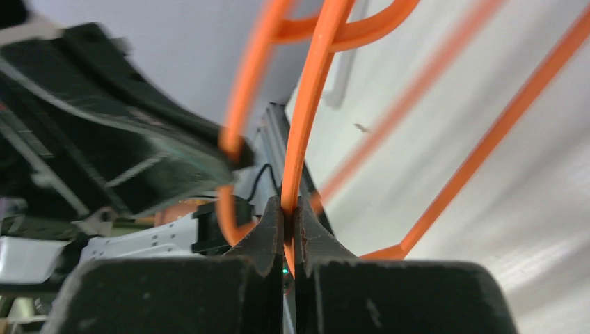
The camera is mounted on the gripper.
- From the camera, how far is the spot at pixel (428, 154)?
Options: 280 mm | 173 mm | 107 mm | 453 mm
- 280 mm
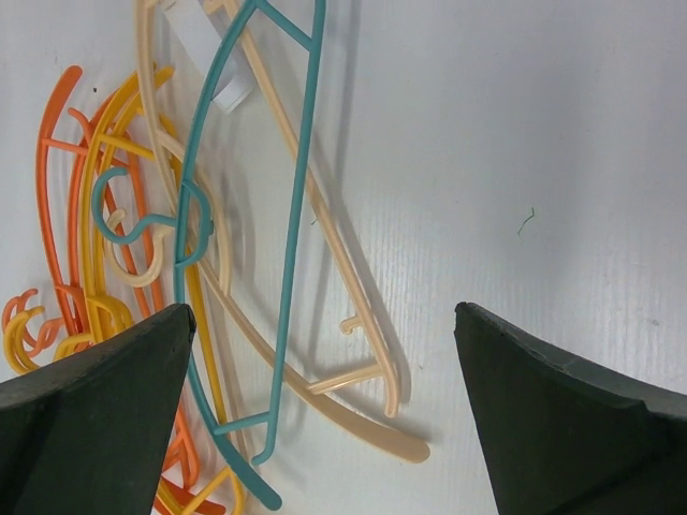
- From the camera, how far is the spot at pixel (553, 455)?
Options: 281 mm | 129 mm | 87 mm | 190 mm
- 87 mm
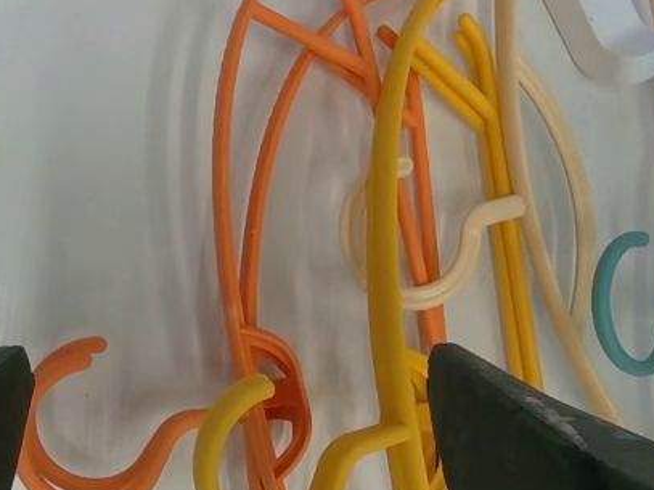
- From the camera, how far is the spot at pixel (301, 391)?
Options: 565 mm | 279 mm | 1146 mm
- 279 mm
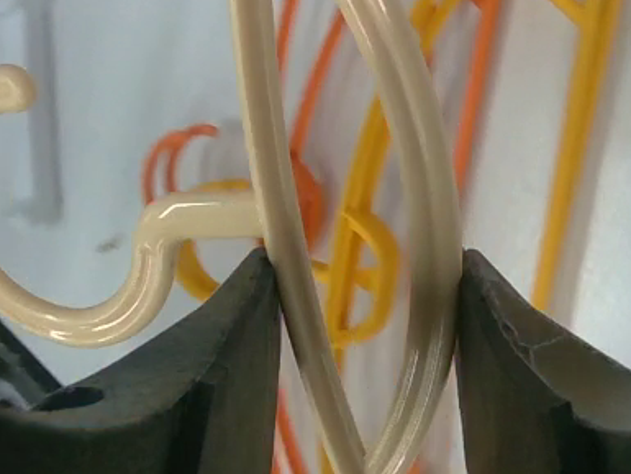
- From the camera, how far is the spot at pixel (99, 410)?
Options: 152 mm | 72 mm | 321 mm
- 72 mm
